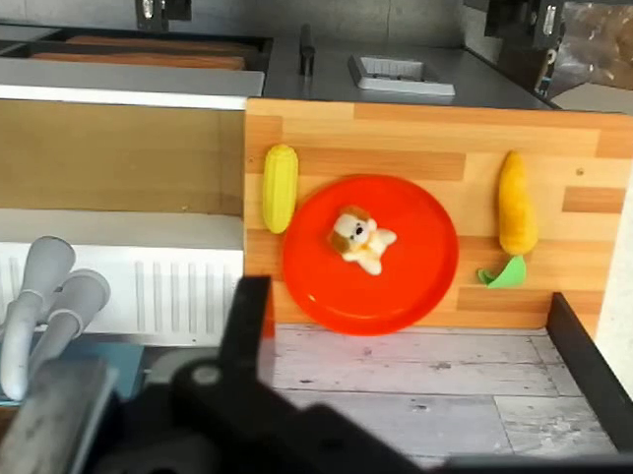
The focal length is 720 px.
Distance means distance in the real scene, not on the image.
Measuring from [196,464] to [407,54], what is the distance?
3.422 ft

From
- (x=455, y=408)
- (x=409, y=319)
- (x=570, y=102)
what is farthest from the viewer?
(x=570, y=102)

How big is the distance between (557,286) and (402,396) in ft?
0.725

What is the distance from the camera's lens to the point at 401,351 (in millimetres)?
716

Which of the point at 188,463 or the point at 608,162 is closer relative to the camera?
the point at 188,463

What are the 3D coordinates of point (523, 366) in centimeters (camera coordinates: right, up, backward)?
(20.3, -12.7, -70.4)

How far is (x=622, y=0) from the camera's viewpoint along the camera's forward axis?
19.75 inches

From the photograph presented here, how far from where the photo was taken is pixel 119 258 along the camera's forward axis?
2.474ft

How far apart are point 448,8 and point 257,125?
629 millimetres

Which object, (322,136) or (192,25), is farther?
(192,25)

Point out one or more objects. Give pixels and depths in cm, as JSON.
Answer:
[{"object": "round red plate", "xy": [399, 298], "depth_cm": 73.7}, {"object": "yellow maize cob", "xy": [280, 188], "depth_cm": 67.1}, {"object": "toy carrot", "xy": [515, 205], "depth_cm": 68.6}, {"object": "wooden countertop", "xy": [575, 150], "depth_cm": 69.7}, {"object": "white sink", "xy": [152, 227], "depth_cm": 80.6}, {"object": "brown-and-white toy dog", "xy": [359, 236], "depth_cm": 68.6}]

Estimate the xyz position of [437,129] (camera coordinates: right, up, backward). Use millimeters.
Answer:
(118, 105, -696)

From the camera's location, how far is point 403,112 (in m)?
0.694

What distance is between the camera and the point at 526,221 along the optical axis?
685 millimetres

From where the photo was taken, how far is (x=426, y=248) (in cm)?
71.9

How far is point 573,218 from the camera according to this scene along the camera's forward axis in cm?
72.1

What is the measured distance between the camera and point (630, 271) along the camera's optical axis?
1343 mm

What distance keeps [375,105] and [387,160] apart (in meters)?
0.056
